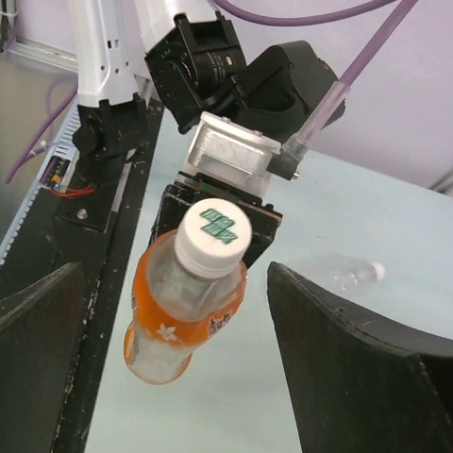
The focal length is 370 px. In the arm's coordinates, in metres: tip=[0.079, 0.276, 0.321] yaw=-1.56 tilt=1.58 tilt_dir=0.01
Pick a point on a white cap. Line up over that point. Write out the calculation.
White cap: pixel (213, 238)
Where the gripper would land: (88, 426)
Error right in the picture ≈ 0.014 m
Error up in the picture ≈ 0.013 m
Picture right, in the arm's axes = (cos(yaw), sin(yaw)) = (cos(-1.56), sin(-1.56)) = (0.011, -1.000)
Picture up, in the arm's axes = (-sin(yaw), cos(yaw)) = (1.000, 0.011)
Move = error right * picture right + error up * picture up = 0.014 * (0.011, -1.000) + 0.013 * (1.000, 0.011) = (0.013, -0.014) m
Target = tip + move = (0.079, 0.276) + (0.013, -0.014) = (0.092, 0.262) m
Length of the move = sqrt(0.013^2 + (-0.014)^2) = 0.019 m
Lined up already (within 0.02 m)? 0.019 < 0.02, so yes
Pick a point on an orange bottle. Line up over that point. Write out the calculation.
Orange bottle: pixel (190, 276)
Where the gripper would land: (88, 426)
Error right in the picture ≈ 0.011 m
Error up in the picture ≈ 0.006 m
Picture right, in the arm's axes = (cos(yaw), sin(yaw)) = (cos(-1.56), sin(-1.56)) = (0.011, -1.000)
Picture up, in the arm's axes = (-sin(yaw), cos(yaw)) = (1.000, 0.011)
Move = error right * picture right + error up * picture up = 0.011 * (0.011, -1.000) + 0.006 * (1.000, 0.011) = (0.006, -0.011) m
Target = tip + move = (0.079, 0.276) + (0.006, -0.011) = (0.085, 0.265) m
Length of the move = sqrt(0.006^2 + (-0.011)^2) = 0.013 m
Lined up already (within 0.02 m)? 0.013 < 0.02, so yes
